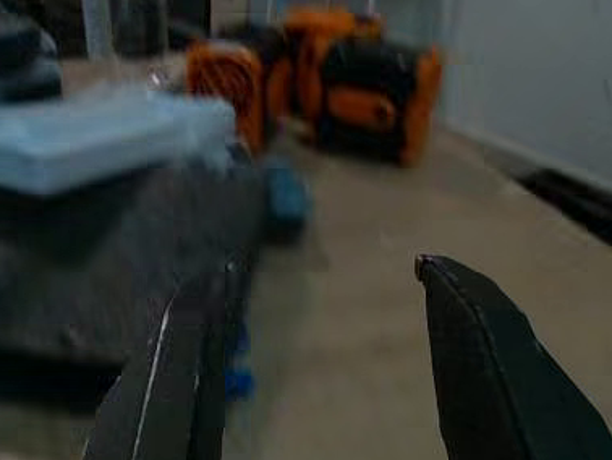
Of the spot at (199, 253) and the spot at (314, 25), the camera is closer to the spot at (199, 253).
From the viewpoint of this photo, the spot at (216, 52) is 45.8 centimeters away.
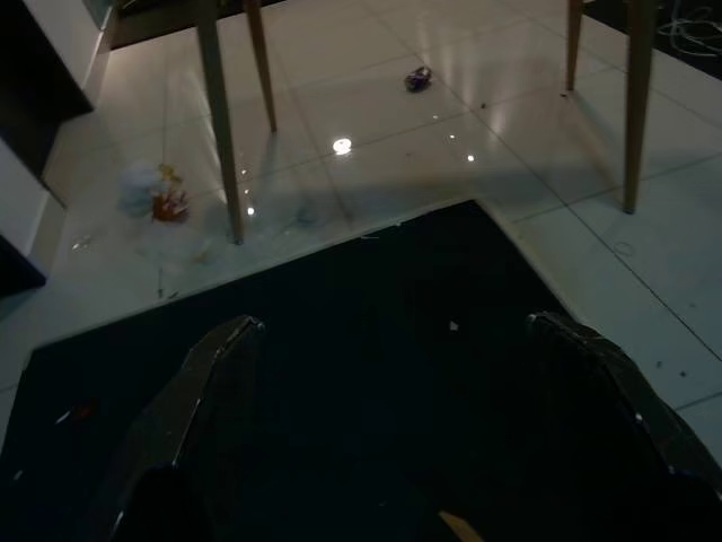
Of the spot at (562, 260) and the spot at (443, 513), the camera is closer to the spot at (443, 513).
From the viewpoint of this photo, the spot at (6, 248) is 114.2 centimeters away.
